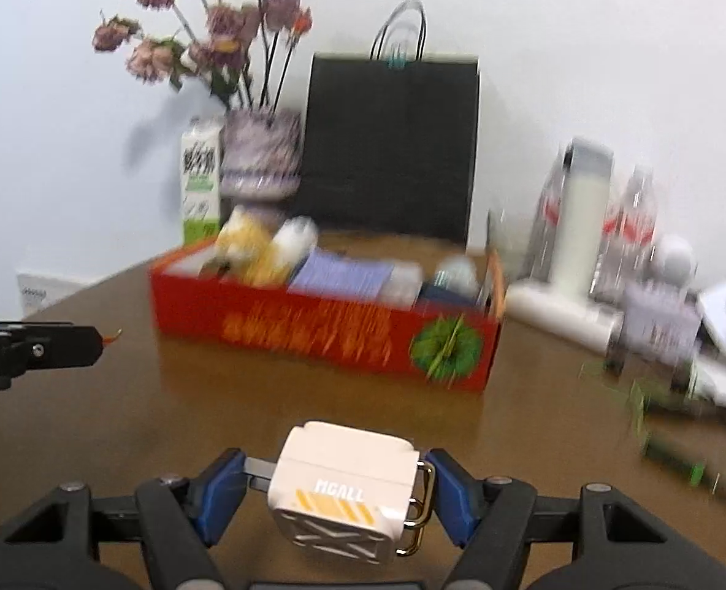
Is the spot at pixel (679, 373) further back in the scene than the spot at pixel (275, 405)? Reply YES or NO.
YES.
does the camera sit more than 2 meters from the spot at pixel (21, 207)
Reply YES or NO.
NO.
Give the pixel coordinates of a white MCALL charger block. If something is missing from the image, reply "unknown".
(345, 490)
